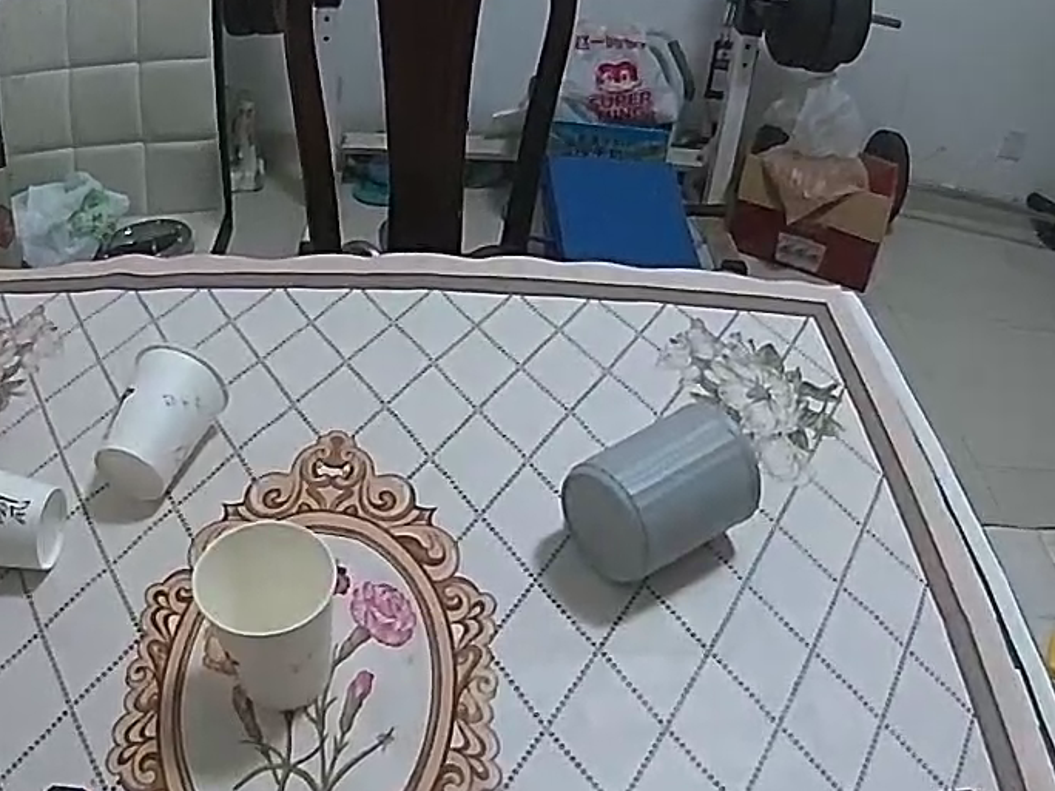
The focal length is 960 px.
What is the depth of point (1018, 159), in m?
2.501
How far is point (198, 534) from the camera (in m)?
0.586
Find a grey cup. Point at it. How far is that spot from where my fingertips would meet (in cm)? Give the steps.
Where the fingertips would meet: pixel (516, 788), depth ≈ 12.9 cm
Grey cup: pixel (660, 494), depth ≈ 54.1 cm
Forward = object depth − fingertip depth = 54.1 − 12.9 = 41.2 cm
Right of the fingertips ≈ 8.6 cm
Down from the fingertips ≈ -5.5 cm
Total distance = √(forward² + right² + down²) = √(41.2² + 8.6² + (-5.5)²) = 42.4 cm
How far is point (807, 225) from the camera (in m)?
2.146
